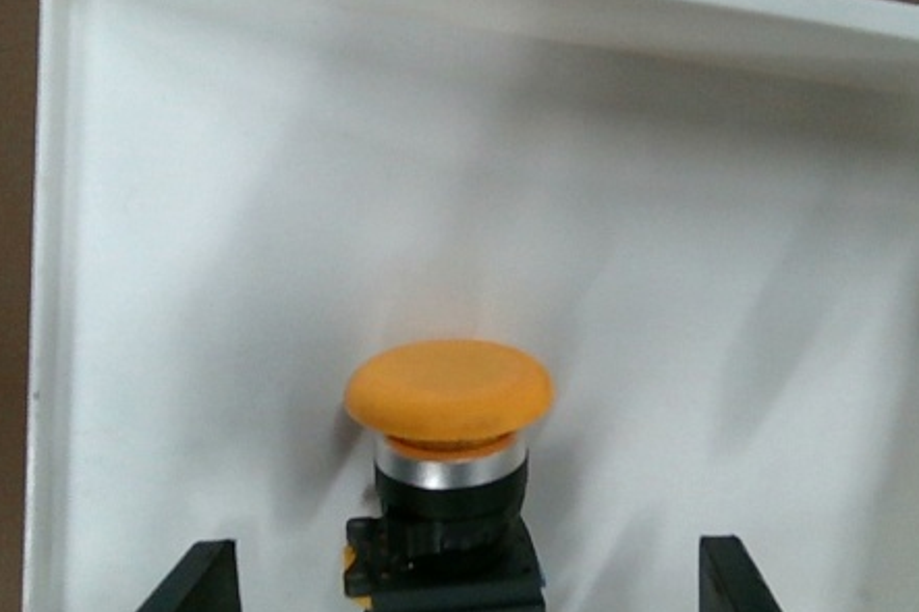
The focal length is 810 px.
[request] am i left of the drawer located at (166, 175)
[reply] No
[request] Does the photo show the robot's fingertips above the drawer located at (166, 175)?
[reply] No
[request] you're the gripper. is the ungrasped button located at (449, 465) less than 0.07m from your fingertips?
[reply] Yes
